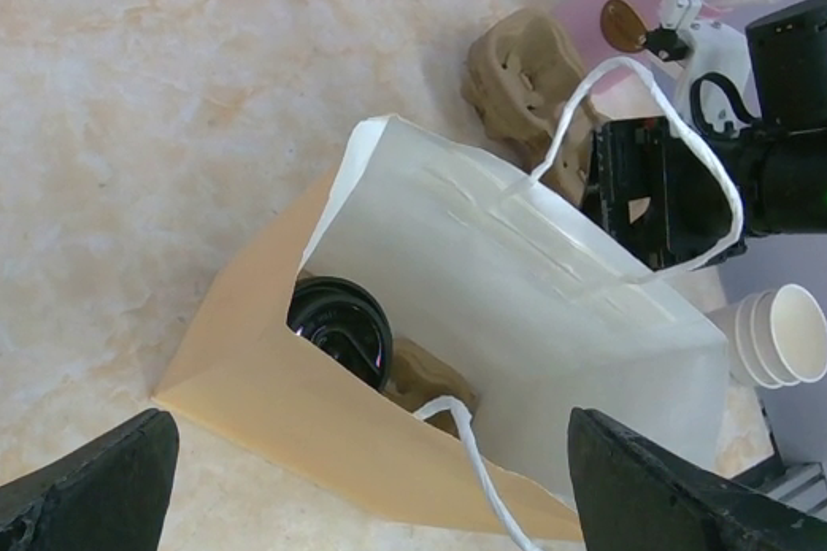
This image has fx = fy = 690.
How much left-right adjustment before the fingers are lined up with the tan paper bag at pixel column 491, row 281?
right 6.8 centimetres
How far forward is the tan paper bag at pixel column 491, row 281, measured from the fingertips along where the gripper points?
19.4 centimetres
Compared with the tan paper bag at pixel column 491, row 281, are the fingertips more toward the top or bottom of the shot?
bottom
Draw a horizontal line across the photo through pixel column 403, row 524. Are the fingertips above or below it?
above
